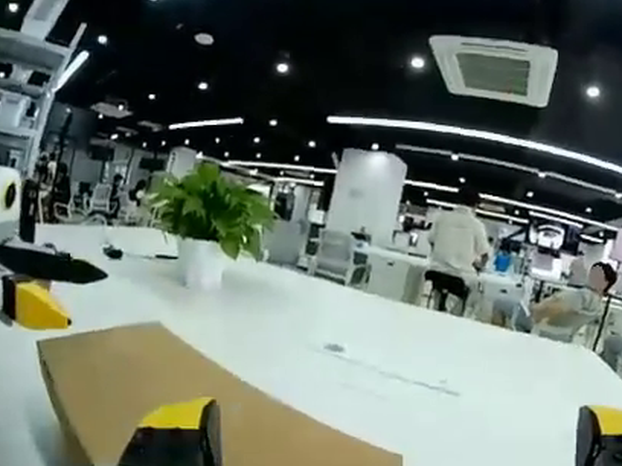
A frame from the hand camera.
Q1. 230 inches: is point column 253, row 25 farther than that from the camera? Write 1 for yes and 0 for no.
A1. 0

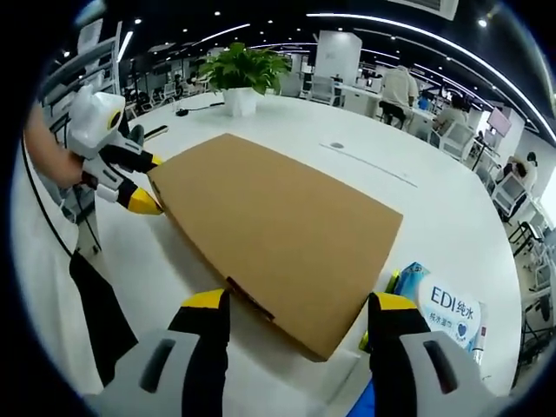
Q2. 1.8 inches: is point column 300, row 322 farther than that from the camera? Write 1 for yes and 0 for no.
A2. 1

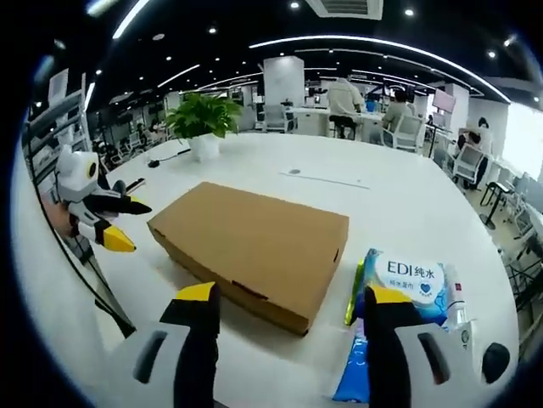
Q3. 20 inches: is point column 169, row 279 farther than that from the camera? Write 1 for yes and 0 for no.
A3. 0

